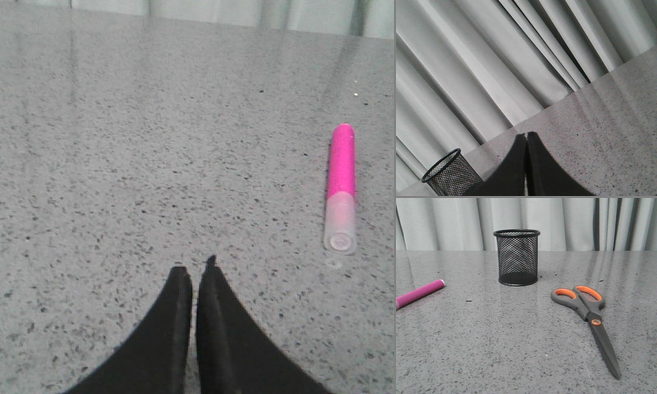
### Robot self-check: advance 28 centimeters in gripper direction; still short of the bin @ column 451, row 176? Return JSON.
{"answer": false}

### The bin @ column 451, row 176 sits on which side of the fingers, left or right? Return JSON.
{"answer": "left"}

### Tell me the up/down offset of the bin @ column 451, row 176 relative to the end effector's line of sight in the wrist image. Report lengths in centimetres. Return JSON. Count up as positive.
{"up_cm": -22}

